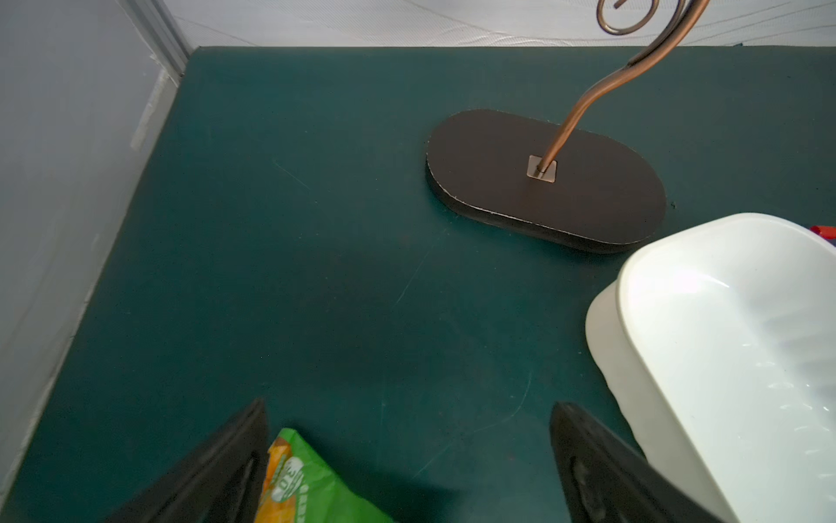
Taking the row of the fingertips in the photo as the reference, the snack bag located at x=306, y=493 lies below it.
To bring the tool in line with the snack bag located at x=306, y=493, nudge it left.
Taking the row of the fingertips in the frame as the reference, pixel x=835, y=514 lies below it.
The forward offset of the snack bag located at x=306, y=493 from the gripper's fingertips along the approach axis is 1 inch.
